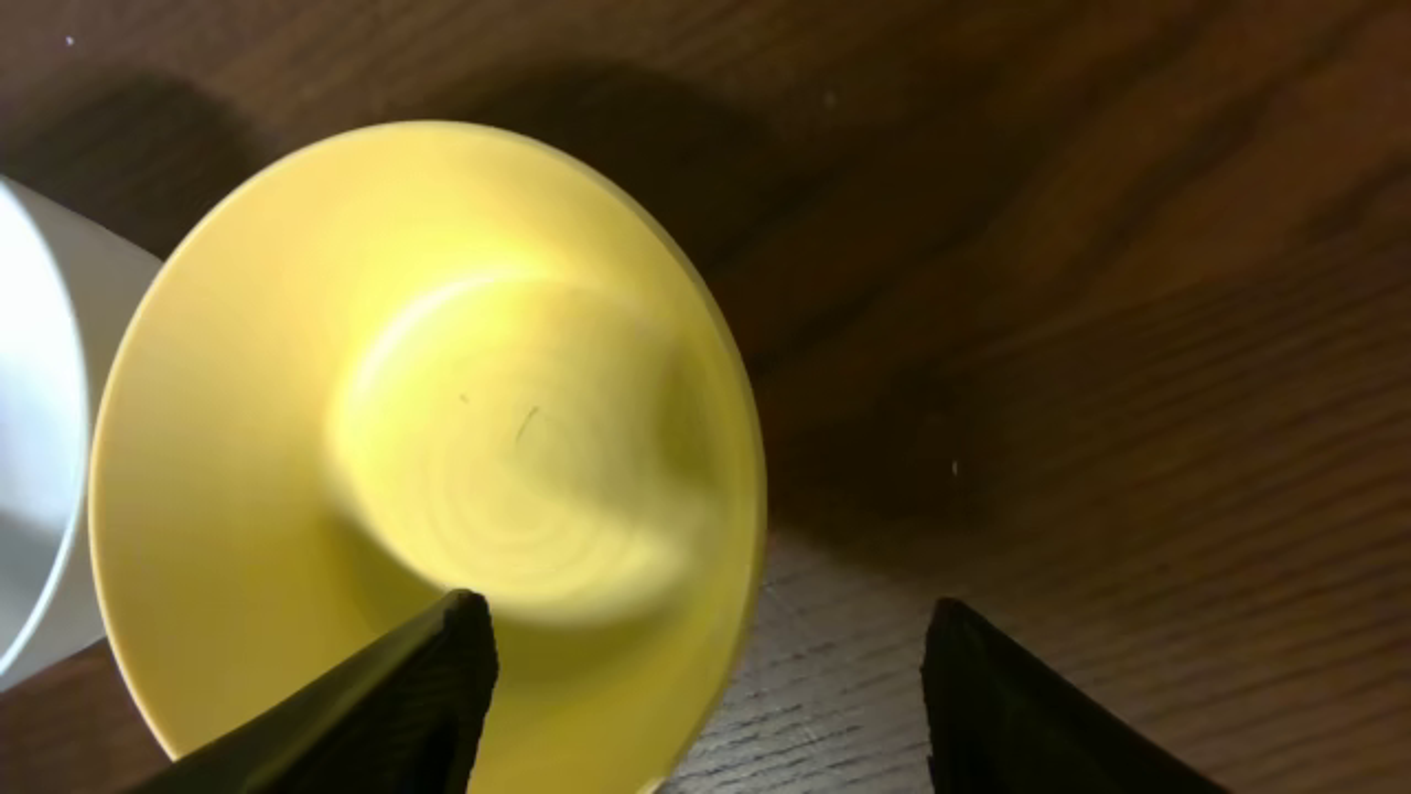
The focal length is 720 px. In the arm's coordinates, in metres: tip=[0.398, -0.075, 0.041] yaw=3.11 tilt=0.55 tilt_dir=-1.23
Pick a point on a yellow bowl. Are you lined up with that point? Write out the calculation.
Yellow bowl: pixel (428, 404)
Where the gripper would land: (755, 585)
Error right in the picture ≈ -0.075 m
Error up in the picture ≈ 0.038 m
Picture right, in the arm's axes = (cos(yaw), sin(yaw)) = (cos(3.11), sin(3.11)) = (-1.000, 0.032)
Picture up, in the arm's axes = (-sin(yaw), cos(yaw)) = (-0.032, -1.000)
Move = error right × picture right + error up × picture up = -0.075 × (-1.000, 0.032) + 0.038 × (-0.032, -1.000) = (0.074, -0.040) m
Target = tip + move = (0.398, -0.075) + (0.074, -0.040) = (0.472, -0.115) m
Length of the move = √(0.074² + (-0.040)²) = 0.084 m
Lined up (within 0.02 m)? 0.084 ≥ 0.02, so no
